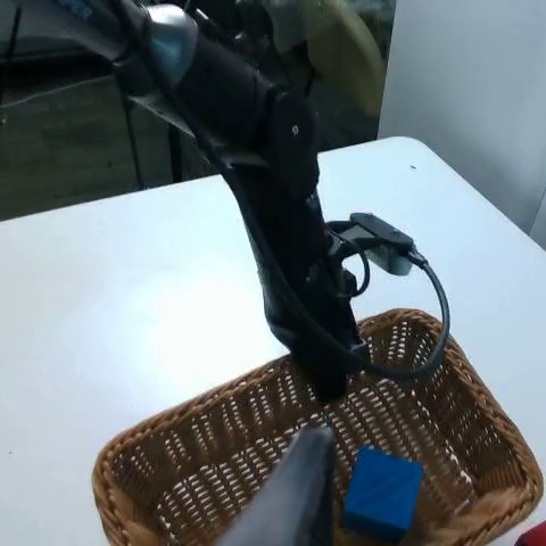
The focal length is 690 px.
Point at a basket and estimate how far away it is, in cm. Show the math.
Pixel: (178, 477)
Opposite edges: (109, 443), (523, 441)
Apparent span = √((523 − 109)² + (443 − 441)²) = 414 px
True span ≈ 31.7 cm
Depth = focal length × true span / apparent span = 690 × 31.7 / 414 = 52.8 cm
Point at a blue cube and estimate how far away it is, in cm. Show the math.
Pixel: (380, 503)
Opposite edges: (350, 487), (416, 505)
Apparent span = √((416 − 350)² + (505 − 487)²) = 68 px
True span ≈ 5.2 cm
Depth = focal length × true span / apparent span = 690 × 5.2 / 68 = 52.8 cm
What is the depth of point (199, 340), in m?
0.713
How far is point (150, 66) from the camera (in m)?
0.367
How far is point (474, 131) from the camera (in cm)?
105.2
